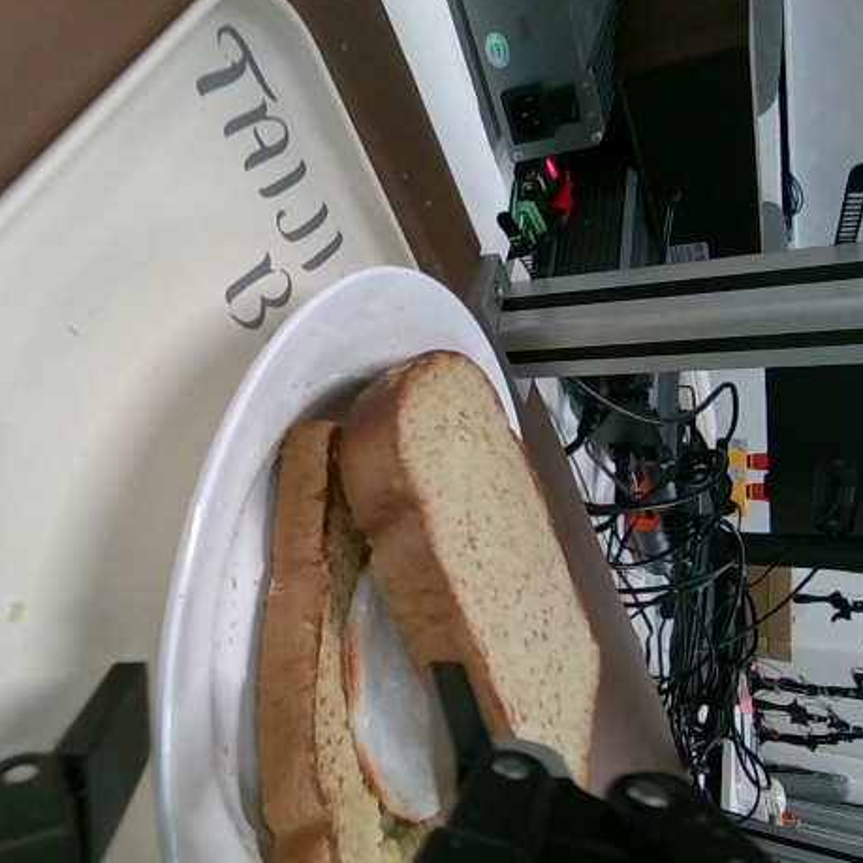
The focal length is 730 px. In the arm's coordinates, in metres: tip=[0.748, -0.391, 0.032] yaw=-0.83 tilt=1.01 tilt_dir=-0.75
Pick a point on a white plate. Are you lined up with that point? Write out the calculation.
White plate: at (386, 316)
Going straight down, the gripper lands at: (210, 676)
Gap right in the picture ~ 0.068 m
Gap up in the picture ~ 0.092 m
Picture right, in the arm's axes = (cos(yaw), sin(yaw)) = (cos(-0.83), sin(-0.83)) = (0.675, -0.738)
Picture up, in the arm's axes = (-sin(yaw), cos(yaw)) = (0.738, 0.675)
Move = gap right * picture right + gap up * picture up = 0.068 * (0.675, -0.738) + 0.092 * (0.738, 0.675) = (0.114, 0.012) m
New position = tip + move = (0.748, -0.391) + (0.114, 0.012) = (0.862, -0.379) m
Distance to move = sqrt(0.114**2 + 0.012**2) = 0.115 m
Lined up (within 0.02 m)? 0.115 >= 0.02, so no
